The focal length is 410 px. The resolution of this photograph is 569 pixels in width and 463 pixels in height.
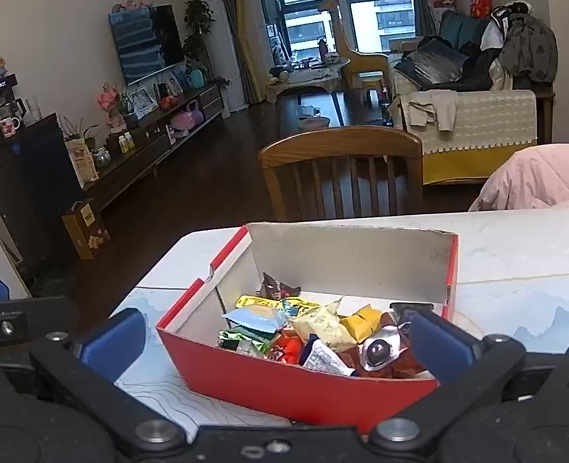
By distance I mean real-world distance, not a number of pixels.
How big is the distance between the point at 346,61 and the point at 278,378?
4132mm

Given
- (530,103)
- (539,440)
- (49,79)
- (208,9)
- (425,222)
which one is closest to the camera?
(539,440)

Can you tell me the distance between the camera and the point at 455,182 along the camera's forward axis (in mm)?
2014

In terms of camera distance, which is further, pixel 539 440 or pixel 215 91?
pixel 215 91

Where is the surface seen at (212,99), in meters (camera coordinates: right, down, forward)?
(-0.797, -1.454, 4.310)

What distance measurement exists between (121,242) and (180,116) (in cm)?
175.5

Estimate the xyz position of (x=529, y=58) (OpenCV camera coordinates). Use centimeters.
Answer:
(121.3, -84.0, 162.0)

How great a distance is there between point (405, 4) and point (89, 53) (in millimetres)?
3550

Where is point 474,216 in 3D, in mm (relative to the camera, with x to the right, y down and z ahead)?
(321, -23, 640)

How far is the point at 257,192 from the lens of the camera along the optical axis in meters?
2.73

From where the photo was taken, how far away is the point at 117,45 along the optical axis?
10.401 ft

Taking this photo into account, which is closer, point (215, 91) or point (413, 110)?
point (413, 110)

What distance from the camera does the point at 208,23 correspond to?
4.24m

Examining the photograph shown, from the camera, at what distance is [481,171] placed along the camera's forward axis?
1.93m

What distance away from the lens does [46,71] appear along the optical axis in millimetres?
2426

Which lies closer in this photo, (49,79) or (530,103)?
(530,103)

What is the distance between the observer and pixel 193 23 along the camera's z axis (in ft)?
13.65

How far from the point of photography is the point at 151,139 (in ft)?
10.75

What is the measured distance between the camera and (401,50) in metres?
4.11

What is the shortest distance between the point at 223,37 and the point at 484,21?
312.0 cm

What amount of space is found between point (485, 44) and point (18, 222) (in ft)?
9.48

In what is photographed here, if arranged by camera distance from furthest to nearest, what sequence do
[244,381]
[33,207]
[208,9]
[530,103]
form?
[208,9] → [33,207] → [530,103] → [244,381]

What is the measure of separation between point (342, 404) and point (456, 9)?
461.6cm
